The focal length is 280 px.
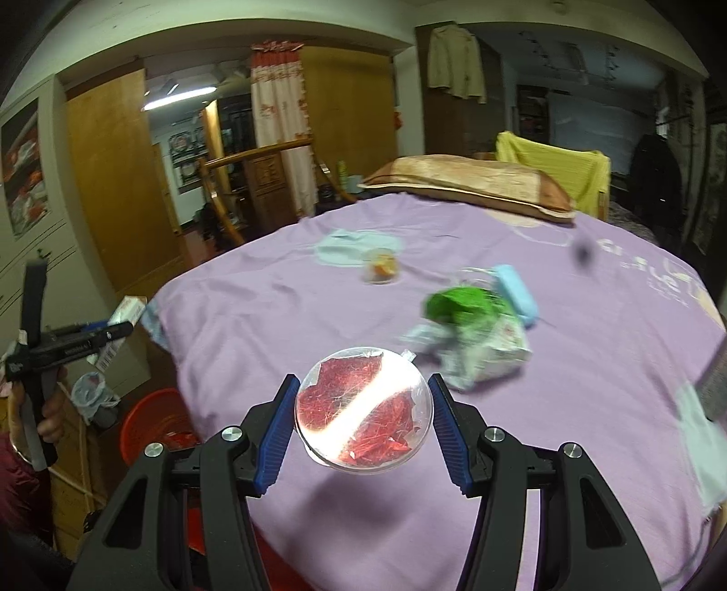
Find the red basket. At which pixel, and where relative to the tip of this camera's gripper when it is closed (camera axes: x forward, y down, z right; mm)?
[150, 423], offset (317, 214, -476)

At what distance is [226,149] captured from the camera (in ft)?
10.175

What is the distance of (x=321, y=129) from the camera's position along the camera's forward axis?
1813mm

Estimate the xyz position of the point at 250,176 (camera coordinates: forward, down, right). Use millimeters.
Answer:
(975, -542, -465)

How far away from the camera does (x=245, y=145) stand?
3.212m

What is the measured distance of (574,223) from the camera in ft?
1.810

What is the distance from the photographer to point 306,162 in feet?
6.026

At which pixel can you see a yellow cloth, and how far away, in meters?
(555, 168), 0.955 meters

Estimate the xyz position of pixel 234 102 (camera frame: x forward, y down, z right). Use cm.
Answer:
(275.7, -285.8, -179.6)

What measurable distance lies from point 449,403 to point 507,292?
0.235 m

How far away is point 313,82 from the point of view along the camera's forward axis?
1552 millimetres

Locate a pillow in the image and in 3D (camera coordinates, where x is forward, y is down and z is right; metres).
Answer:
(468,187), at (0.637, -0.316, 0.266)

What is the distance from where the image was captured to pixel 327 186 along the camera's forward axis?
2.016m

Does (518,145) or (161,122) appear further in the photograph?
(161,122)

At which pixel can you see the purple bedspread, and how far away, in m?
(273, 318), 0.326 m

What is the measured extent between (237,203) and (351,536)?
3723 millimetres

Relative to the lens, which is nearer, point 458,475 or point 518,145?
point 458,475

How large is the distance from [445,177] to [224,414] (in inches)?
28.30

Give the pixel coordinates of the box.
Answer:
(127, 314)

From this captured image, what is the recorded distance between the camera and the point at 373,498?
15.6 centimetres

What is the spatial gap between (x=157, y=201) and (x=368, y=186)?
1.360 m

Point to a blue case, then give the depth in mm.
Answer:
(516, 291), 283 mm

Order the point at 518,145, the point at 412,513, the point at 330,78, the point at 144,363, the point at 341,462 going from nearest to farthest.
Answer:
the point at 341,462 → the point at 412,513 → the point at 518,145 → the point at 144,363 → the point at 330,78
